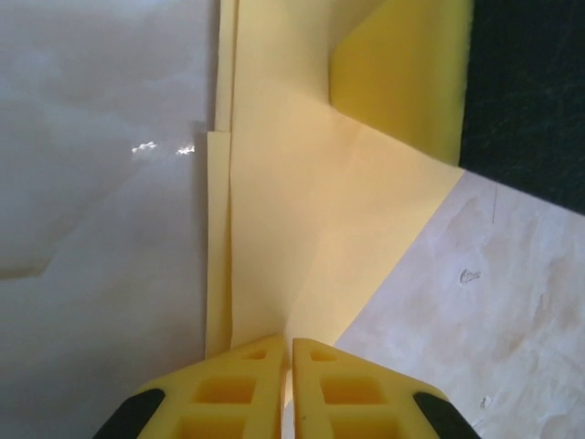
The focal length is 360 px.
the spot at (512, 355) vs the spot at (54, 351) farther - the spot at (512, 355)
distance the spot at (295, 239) to the spot at (335, 374) - 3.4 centimetres
the spot at (54, 351) / the spot at (512, 355) distance - 19.1 centimetres
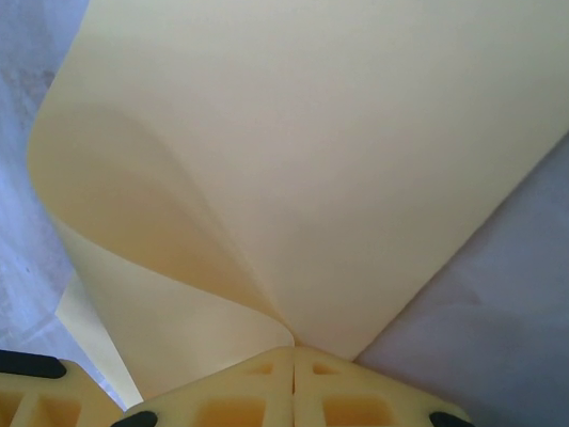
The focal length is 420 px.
the spot at (145, 17) vs the spot at (444, 277) farther - the spot at (145, 17)
distance the spot at (337, 186) to the spot at (190, 27) - 4.3 centimetres
the spot at (173, 117) / the spot at (145, 17) distance - 2.2 centimetres
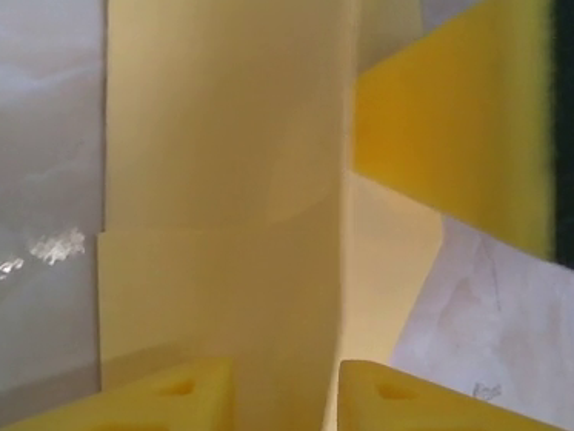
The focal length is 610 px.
the spot at (282, 424) vs the spot at (553, 214) farther - the spot at (282, 424)
distance the spot at (497, 5) to the spot at (553, 214) - 2.5 centimetres
the spot at (348, 371) / the spot at (282, 424) distance - 3.5 centimetres
